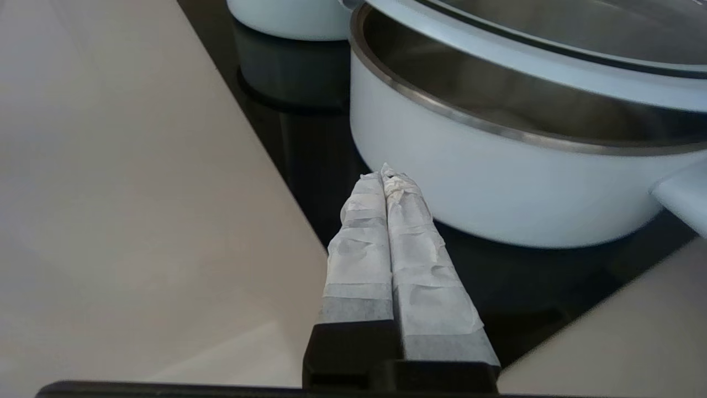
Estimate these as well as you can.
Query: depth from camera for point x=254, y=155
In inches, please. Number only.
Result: 14.1
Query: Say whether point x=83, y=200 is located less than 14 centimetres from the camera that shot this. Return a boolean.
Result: false
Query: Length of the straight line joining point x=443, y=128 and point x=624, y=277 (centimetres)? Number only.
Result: 17.9
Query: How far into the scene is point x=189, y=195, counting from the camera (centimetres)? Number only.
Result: 31.5
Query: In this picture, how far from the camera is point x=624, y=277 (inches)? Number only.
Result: 10.4
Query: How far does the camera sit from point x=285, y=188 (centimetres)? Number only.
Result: 32.7
